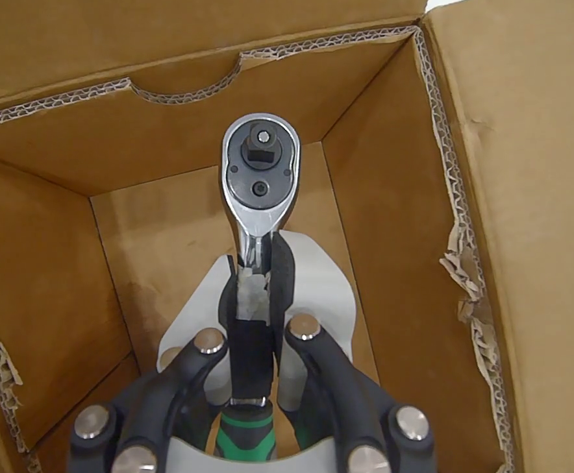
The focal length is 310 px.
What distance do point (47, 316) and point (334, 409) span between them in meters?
0.18

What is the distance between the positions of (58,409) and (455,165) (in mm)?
239

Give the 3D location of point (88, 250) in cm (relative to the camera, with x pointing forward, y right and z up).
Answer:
(23.4, -15.6, -1.4)

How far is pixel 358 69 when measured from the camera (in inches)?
7.04

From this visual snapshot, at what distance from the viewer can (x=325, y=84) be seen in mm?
187

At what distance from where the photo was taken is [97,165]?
0.21 metres

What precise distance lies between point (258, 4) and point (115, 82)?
7.1 centimetres

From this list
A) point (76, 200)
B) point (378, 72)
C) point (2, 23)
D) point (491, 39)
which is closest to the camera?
point (2, 23)

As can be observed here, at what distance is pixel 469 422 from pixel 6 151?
0.987ft

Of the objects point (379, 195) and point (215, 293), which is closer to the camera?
point (215, 293)

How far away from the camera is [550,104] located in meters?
0.14

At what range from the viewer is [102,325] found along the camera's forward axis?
22.4 centimetres

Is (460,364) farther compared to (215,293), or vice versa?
(460,364)

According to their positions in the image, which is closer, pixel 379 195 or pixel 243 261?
pixel 243 261

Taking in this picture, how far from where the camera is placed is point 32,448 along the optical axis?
0.417 ft

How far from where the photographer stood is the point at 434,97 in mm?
155

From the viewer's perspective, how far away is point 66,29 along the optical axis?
109 mm

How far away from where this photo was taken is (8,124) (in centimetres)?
13.2

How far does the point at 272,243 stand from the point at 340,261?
0.18m

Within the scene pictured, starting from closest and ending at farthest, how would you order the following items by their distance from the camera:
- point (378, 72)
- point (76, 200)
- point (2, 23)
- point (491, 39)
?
1. point (2, 23)
2. point (491, 39)
3. point (378, 72)
4. point (76, 200)

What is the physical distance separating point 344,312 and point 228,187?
0.06 metres

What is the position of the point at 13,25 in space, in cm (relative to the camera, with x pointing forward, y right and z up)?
(10.0, -9.7, 7.5)

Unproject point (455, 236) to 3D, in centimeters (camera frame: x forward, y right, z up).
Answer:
(16.0, 8.3, -0.2)
